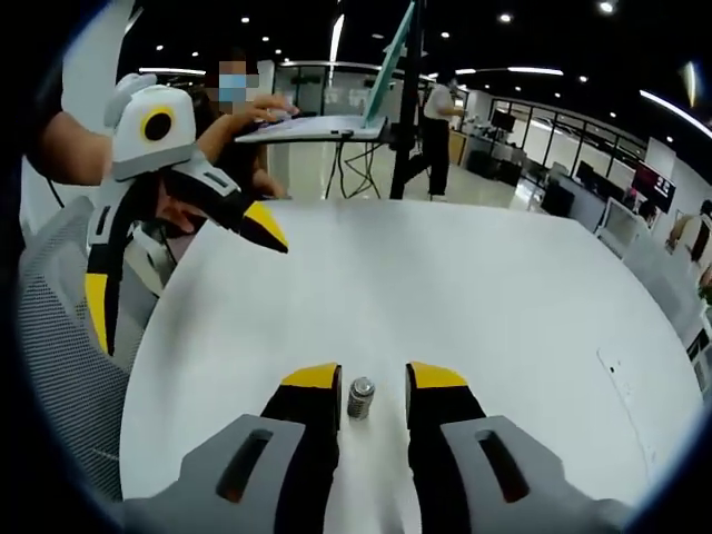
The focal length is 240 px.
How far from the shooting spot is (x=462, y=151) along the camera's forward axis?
14.333ft

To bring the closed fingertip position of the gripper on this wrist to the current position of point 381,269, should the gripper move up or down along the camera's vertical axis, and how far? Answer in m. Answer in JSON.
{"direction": "up", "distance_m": 0.053}

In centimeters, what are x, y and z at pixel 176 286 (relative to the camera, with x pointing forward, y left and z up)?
(23.4, 24.7, -3.1)

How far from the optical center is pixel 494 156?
13.549 feet

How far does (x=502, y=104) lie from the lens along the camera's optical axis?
419.7cm

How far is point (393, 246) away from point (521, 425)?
29.4 centimetres

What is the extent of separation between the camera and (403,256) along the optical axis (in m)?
0.34

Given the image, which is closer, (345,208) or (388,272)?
(388,272)

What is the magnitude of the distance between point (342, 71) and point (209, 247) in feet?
18.87

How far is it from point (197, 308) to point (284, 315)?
108 millimetres

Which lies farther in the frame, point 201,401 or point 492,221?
point 492,221

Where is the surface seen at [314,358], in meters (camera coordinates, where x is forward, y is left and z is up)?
(0.196, 0.046, -0.086)

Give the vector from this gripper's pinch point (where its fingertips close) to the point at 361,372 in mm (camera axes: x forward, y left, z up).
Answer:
(65, 8, -34)

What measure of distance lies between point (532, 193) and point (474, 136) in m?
1.75

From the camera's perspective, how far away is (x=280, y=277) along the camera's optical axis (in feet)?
0.90

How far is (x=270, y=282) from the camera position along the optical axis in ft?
0.87

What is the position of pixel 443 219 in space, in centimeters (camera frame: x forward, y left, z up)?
(45.8, -15.8, 8.8)

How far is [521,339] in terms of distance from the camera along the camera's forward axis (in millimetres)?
227

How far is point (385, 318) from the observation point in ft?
0.80

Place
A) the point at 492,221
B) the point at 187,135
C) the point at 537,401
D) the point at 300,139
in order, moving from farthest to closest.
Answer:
the point at 492,221
the point at 300,139
the point at 537,401
the point at 187,135

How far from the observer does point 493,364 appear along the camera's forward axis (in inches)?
7.94

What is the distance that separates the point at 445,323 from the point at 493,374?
0.261 feet

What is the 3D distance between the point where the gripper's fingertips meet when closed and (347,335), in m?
0.10

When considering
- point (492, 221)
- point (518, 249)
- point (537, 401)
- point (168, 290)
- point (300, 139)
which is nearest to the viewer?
point (537, 401)

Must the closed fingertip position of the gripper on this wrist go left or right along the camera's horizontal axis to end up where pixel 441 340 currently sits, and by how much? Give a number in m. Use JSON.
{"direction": "right", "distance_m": 0.073}

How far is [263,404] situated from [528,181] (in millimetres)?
6000

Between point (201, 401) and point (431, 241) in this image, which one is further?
point (431, 241)
